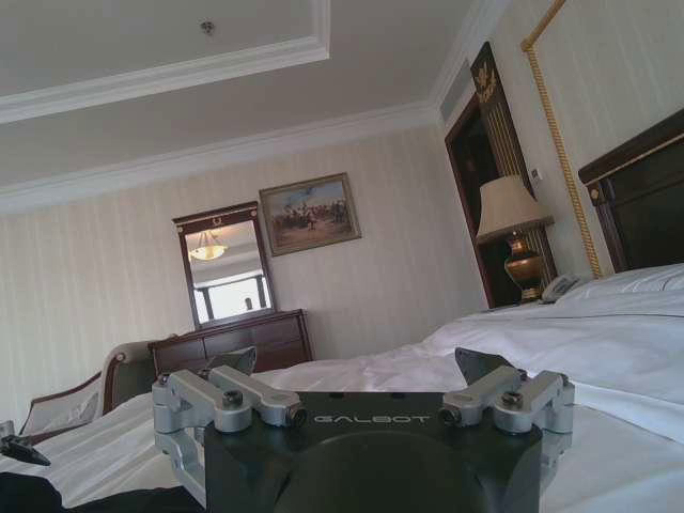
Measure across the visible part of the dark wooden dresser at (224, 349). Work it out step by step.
True size ≈ 112.4 cm
Edge pixels: (153, 362), (307, 335)
Apparent size = √((307 − 153)² + (362 − 335)²) = 156 px
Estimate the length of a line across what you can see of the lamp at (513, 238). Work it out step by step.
True size ≈ 56.8 cm
Edge pixels: (511, 278), (518, 177)
Apparent size = √((518 − 511)² + (278 − 177)²) = 101 px
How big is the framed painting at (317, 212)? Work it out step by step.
True size ≈ 77.0 cm
Edge pixels: (266, 223), (353, 205)
Apparent size = √((353 − 266)² + (223 − 205)²) = 89 px
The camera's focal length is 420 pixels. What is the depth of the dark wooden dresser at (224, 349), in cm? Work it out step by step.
Depth = focal length × true size ÷ apparent size = 420 × 112.4 ÷ 156 = 302.6 cm
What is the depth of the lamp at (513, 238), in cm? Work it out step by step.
Depth = focal length × true size ÷ apparent size = 420 × 56.8 ÷ 101 = 236.2 cm
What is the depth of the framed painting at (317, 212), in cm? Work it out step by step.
Depth = focal length × true size ÷ apparent size = 420 × 77.0 ÷ 89 = 363.4 cm
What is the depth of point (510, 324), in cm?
91.2
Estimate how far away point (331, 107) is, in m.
3.51
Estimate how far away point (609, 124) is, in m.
1.78
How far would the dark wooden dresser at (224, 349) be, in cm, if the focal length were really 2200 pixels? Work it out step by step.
Depth = focal length × true size ÷ apparent size = 2200 × 112.4 ÷ 156 = 1585.1 cm
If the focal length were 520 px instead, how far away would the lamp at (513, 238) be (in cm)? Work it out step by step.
Depth = focal length × true size ÷ apparent size = 520 × 56.8 ÷ 101 = 292.4 cm
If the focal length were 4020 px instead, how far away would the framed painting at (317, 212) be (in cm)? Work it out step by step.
Depth = focal length × true size ÷ apparent size = 4020 × 77.0 ÷ 89 = 3478.0 cm
